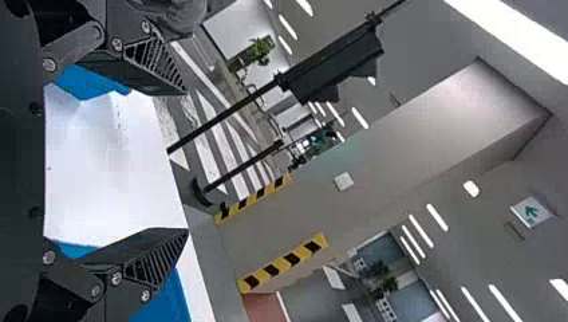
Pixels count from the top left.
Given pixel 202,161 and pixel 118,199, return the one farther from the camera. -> Farther: pixel 202,161
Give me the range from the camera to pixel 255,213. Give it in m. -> 2.55 meters from the camera.
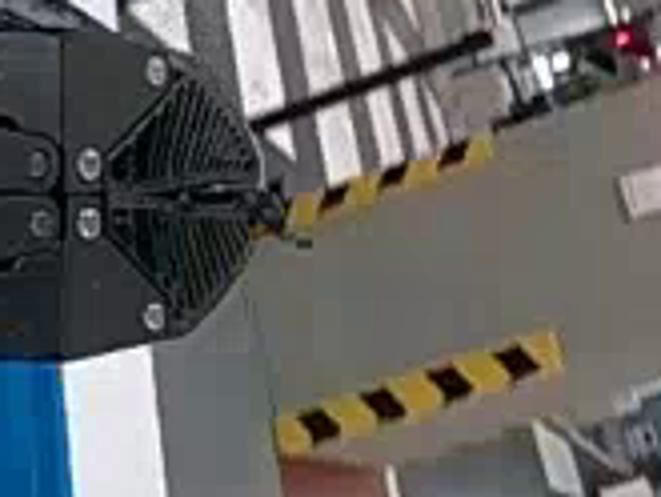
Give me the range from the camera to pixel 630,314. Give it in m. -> 2.18 meters from the camera.
